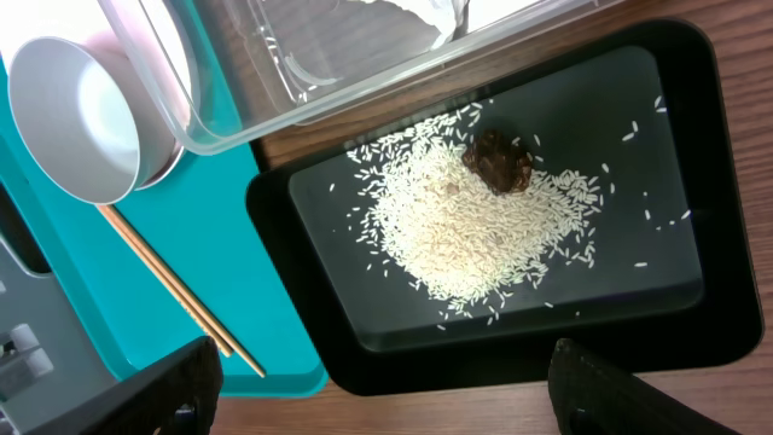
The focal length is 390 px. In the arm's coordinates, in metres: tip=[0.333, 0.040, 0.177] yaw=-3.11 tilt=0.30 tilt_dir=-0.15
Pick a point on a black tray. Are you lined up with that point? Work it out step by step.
Black tray: pixel (669, 314)
Spot straight below the gripper: (464, 173)
Gap right in the image ≈ 0.136 m
Gap up in the image ≈ -0.082 m
Image right, in the arm's axes = (cos(yaw), sin(yaw)) = (cos(-3.11), sin(-3.11)) = (-1.000, -0.032)
Image up, in the arm's axes = (-sin(yaw), cos(yaw)) = (0.032, -1.000)
Move = gap right × image right + gap up × image up = 0.136 × (-1.000, -0.032) + (-0.082) × (0.032, -1.000) = (-0.139, 0.078) m
Goal = tip + move = (0.333, 0.040) + (-0.139, 0.078) = (0.194, 0.118) m
Length of the move = √((-0.139)² + 0.078²) = 0.159 m
Lined up (within 0.02 m)? 0.159 ≥ 0.02, so no
